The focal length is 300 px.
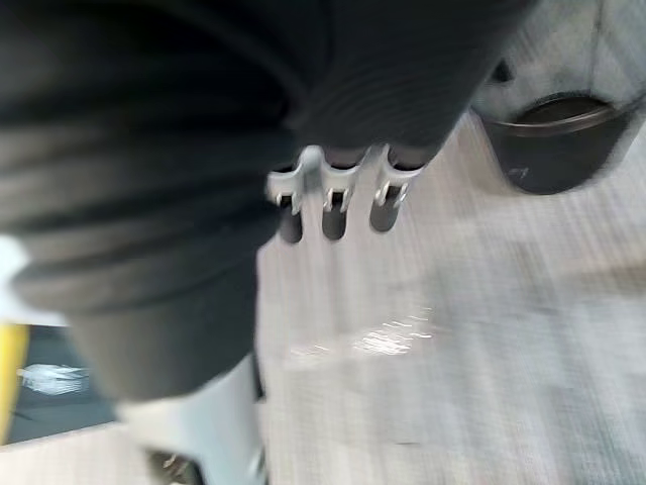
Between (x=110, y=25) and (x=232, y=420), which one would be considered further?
(x=232, y=420)

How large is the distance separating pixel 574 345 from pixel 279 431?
24.42 inches

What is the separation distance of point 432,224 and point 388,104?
22.95 inches

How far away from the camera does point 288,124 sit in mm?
57

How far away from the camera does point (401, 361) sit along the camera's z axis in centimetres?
59.6

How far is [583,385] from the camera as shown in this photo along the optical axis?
1.435 feet

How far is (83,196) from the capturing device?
4.3 centimetres

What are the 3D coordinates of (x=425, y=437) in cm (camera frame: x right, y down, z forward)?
(19.8, 32.9, 54.6)

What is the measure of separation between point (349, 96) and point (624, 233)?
587 millimetres

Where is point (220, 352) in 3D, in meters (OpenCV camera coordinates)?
(-0.019, 0.019, 0.060)

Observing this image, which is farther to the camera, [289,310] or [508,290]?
[289,310]

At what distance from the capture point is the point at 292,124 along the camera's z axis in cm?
6.0

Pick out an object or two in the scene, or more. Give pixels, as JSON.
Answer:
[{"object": "small bin", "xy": [561, 142]}]

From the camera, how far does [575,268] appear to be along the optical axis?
1.539 feet

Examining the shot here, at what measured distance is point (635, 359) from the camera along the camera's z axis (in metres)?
0.411

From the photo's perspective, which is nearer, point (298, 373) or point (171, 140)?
point (171, 140)

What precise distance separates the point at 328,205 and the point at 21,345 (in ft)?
3.344

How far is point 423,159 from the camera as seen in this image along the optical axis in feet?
0.347
